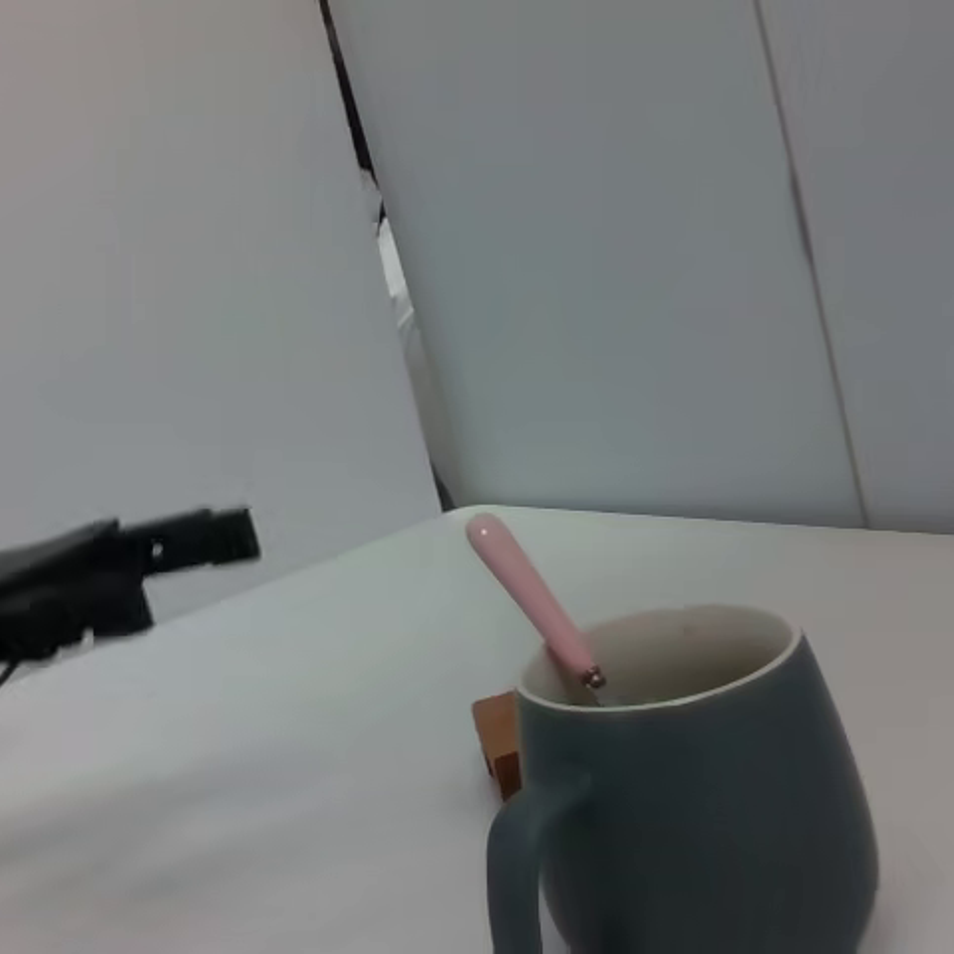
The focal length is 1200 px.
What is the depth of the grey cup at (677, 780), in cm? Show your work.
Actual size: about 8.5 cm
Opposite edges: (525, 780), (859, 780)
Size in the image = 859 - 525 = 334 px
Depth = focal length * actual size / size in the image = 1200 * 8.5 / 334 = 30.5 cm
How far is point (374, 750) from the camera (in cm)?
56.0
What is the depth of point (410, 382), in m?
1.032
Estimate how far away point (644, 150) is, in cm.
74.9
